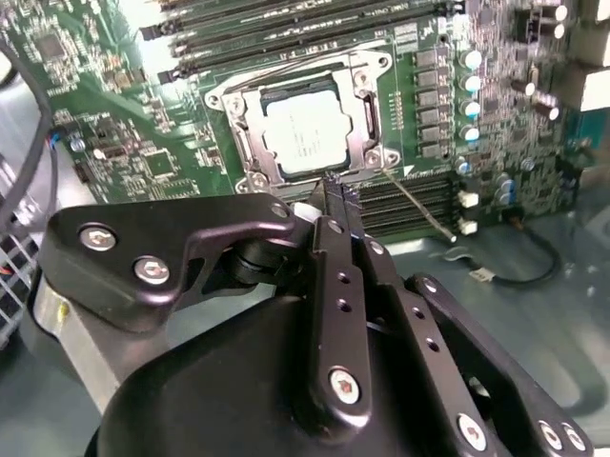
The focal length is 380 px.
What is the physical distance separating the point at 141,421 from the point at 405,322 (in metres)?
0.058

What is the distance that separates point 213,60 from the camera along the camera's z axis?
19.5 cm

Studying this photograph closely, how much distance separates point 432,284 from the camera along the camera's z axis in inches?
4.68

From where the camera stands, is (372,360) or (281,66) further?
(281,66)

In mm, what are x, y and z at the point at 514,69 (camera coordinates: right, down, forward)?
(113, -85, 201)

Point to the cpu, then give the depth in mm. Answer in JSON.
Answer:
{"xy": [303, 138], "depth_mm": 213}

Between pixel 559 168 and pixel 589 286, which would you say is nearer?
pixel 589 286

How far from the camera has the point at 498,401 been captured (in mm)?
88

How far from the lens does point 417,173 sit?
23.4 centimetres

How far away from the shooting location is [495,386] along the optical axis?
0.298 feet

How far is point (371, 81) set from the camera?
7.92 inches

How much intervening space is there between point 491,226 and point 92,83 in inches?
10.24

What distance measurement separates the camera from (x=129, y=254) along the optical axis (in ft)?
0.234

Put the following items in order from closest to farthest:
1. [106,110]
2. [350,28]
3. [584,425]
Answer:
[584,425], [350,28], [106,110]

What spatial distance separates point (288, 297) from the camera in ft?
0.289

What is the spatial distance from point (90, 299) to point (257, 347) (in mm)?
32

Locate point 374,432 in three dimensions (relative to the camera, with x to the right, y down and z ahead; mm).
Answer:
(12, 35, 64)
